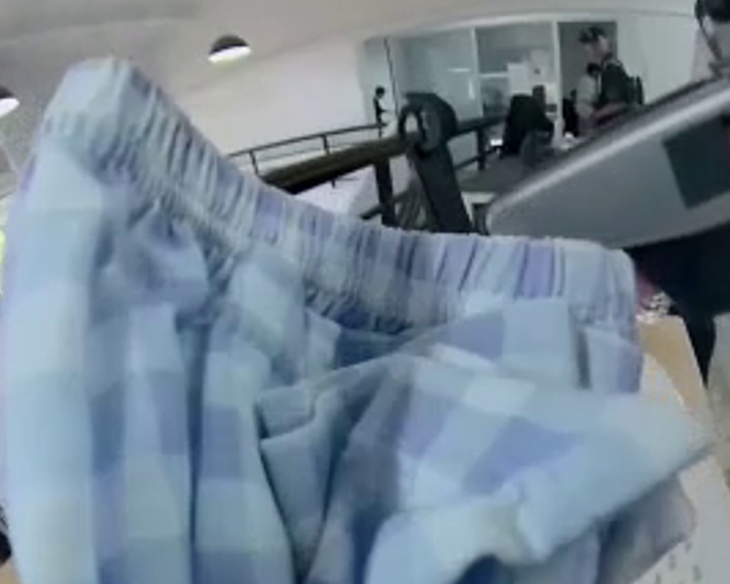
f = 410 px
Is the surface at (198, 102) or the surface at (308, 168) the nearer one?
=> The surface at (308, 168)
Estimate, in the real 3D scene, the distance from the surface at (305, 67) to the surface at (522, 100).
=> 13.0 ft
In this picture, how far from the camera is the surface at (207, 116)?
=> 20.1 ft
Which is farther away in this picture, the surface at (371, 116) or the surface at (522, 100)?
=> The surface at (371, 116)
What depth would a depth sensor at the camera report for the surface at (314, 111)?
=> 20.5 ft
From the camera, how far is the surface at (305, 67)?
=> 19.9 ft
